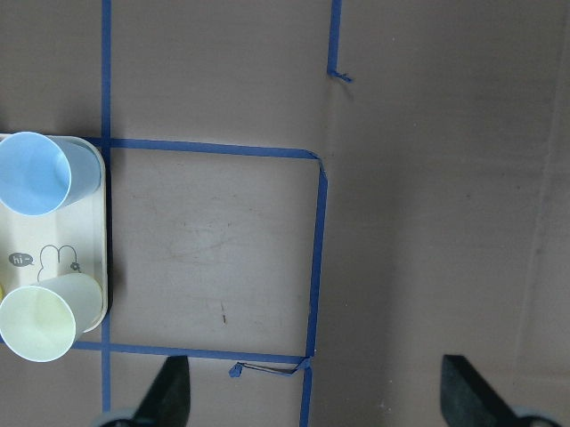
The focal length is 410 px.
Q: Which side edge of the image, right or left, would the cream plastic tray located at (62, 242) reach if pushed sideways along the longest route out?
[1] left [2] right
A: [2]
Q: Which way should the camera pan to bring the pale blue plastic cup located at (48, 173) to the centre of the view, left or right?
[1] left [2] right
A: [1]
